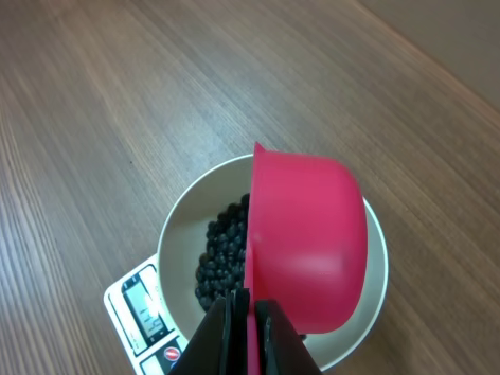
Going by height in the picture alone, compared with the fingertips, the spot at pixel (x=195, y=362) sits lower.
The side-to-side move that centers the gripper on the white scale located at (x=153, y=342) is 3 inches to the left.
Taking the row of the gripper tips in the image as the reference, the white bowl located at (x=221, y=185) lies above it.
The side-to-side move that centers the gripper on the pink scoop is 1 inch to the right.
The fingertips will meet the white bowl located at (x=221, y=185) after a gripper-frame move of 1 inch to the left, 2 inches down and 8 inches forward.
